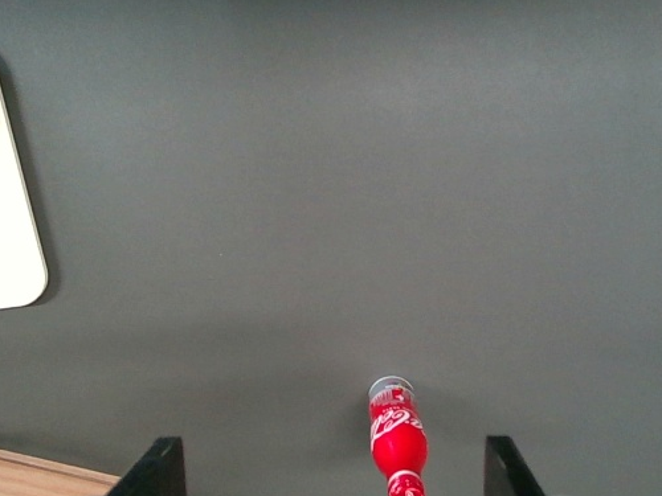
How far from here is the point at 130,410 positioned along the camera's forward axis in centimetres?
57.4

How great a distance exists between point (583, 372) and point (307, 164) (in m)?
0.385

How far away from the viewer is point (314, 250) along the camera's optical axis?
0.544 meters

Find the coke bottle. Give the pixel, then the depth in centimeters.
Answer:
(396, 449), 42.9 centimeters

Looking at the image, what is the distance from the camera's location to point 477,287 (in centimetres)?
54.6

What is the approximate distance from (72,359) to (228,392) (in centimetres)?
17.3

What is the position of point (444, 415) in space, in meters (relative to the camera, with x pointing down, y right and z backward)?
(0.192, 0.129, -0.568)

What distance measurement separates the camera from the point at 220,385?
567 mm

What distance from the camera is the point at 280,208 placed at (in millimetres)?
538

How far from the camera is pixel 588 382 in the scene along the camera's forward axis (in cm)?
55.9

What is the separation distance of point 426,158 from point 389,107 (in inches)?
2.49

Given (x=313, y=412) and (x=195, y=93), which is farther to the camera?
(x=313, y=412)

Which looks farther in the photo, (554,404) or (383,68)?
(554,404)

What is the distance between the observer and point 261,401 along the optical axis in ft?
1.866

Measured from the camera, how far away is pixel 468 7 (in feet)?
1.660

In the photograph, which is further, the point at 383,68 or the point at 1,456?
the point at 1,456

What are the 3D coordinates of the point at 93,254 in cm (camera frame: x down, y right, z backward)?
(0.7, -24.9, -55.0)

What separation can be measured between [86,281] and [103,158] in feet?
0.431
